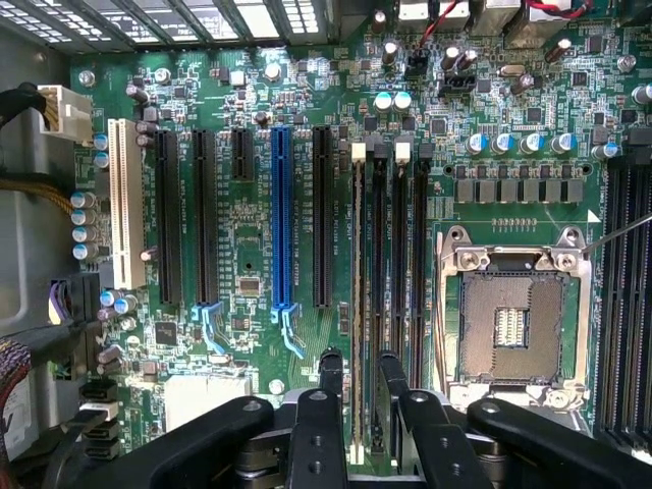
i need the depth for the green motherboard located at 245,233
~212 mm
What's the z-distance of the empty processor socket located at 509,325 from the camera?
~203 mm
How far is the empty processor socket located at 509,325 to the ram located at 358,306?
~78 mm
So how far away from us is the ram located at 358,306 in this picture?
~207 mm
Is it more than 470 mm from the camera to the point at 32,436?
no
Quick check: how far is the point at 335,230 from the green motherboard located at 245,233?
~48 mm
From the camera, how far is the point at 59,250?
~211 mm
